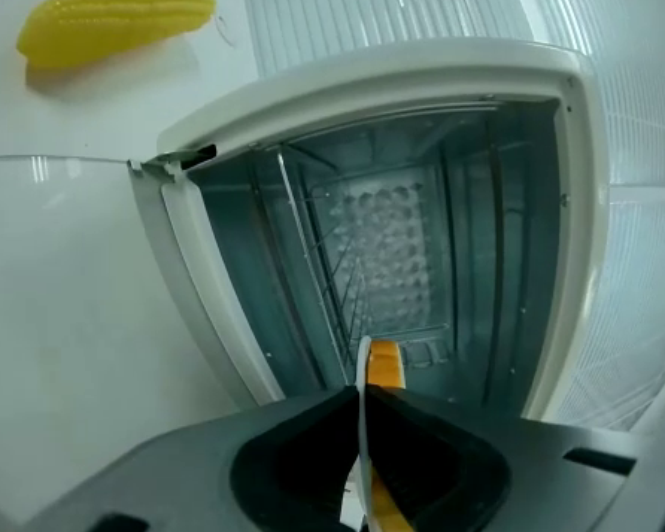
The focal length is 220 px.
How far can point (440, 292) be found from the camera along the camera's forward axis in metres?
0.376

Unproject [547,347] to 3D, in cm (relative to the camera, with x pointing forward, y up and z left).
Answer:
(11.9, -6.1, -16.0)

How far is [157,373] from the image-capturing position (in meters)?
0.108

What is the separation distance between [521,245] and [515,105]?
0.340 feet

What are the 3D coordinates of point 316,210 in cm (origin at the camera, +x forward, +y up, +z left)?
(34.7, 8.6, 2.5)

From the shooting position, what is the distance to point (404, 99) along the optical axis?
0.288ft

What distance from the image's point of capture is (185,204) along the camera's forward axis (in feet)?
0.397

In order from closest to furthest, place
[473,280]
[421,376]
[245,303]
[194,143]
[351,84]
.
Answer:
[351,84] < [194,143] < [245,303] < [473,280] < [421,376]

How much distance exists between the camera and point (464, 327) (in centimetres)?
32.0

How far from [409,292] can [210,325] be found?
0.330 m

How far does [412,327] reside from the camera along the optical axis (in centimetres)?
40.7

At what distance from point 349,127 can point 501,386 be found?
28.0cm

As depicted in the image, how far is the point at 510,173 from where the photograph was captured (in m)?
0.133

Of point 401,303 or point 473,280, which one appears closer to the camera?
point 473,280

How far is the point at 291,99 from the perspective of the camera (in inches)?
3.58

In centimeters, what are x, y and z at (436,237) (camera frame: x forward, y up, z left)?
(34.7, 4.8, -17.0)

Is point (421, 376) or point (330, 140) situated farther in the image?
point (421, 376)

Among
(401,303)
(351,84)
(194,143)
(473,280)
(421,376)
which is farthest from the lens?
(401,303)

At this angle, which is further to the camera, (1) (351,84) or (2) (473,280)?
(2) (473,280)

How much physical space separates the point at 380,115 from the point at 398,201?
24.8cm

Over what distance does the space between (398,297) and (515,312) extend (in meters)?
0.238

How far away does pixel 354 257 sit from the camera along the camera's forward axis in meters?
0.380

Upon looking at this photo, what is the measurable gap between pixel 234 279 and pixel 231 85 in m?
0.229
